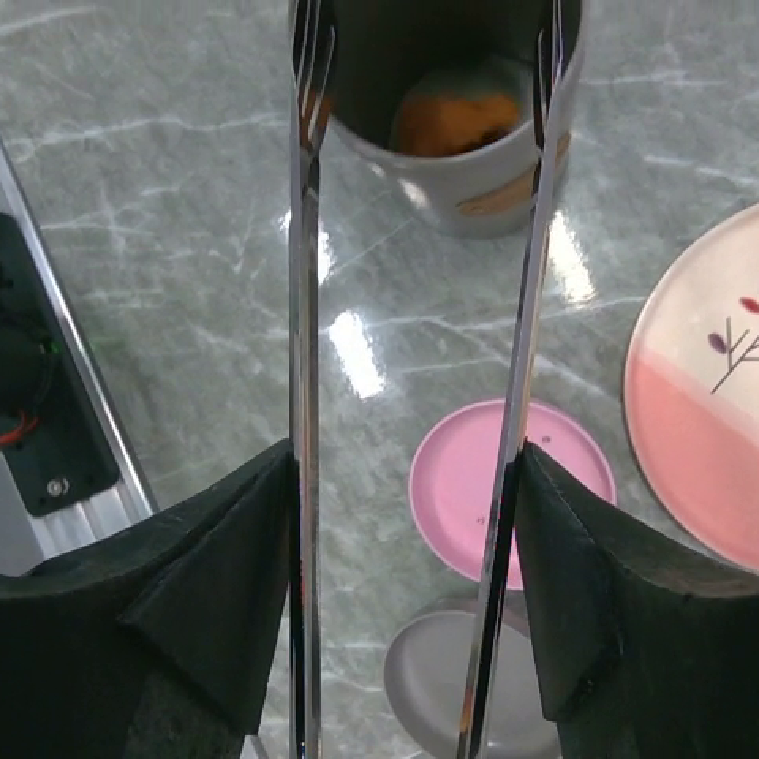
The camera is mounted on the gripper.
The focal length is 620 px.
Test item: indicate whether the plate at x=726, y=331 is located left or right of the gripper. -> Right
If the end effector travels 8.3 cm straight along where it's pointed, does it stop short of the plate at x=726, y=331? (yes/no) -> Yes
